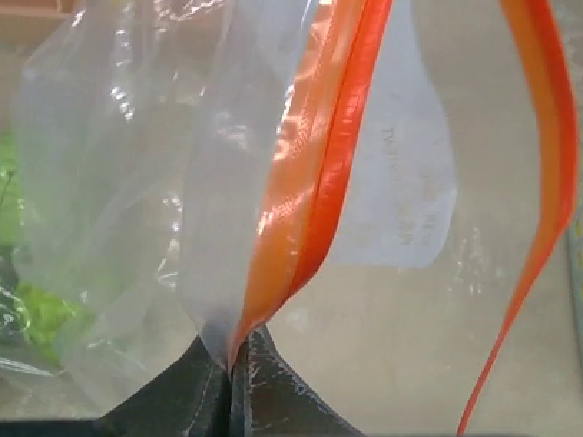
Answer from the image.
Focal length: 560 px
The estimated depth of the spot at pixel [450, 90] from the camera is 46 cm.
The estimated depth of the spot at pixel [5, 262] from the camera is 33 cm.
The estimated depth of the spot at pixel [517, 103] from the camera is 46 cm.
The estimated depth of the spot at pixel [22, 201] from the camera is 32 cm.
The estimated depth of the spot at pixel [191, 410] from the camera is 8 cm.
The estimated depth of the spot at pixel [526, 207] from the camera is 43 cm.
